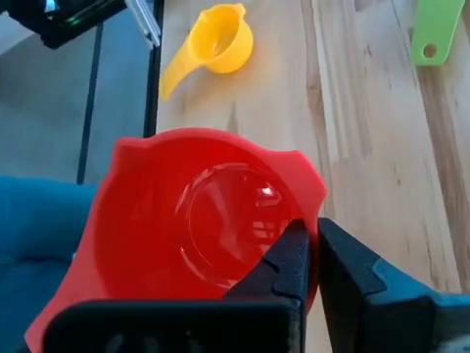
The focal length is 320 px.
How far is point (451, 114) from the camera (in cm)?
25.9
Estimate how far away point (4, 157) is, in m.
2.283
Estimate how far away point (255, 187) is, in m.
0.134
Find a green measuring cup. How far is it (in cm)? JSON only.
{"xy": [436, 31], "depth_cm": 25.5}
